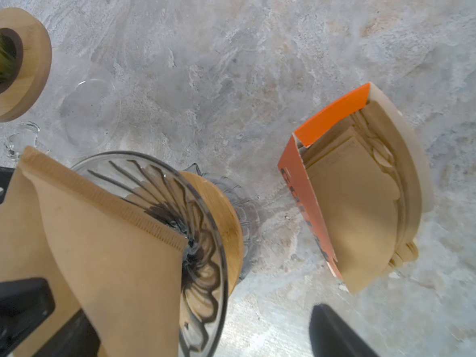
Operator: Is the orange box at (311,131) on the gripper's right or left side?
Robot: right
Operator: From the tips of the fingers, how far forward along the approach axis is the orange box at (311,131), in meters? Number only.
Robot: 0.097
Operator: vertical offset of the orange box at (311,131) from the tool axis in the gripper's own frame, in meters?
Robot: up by 0.029
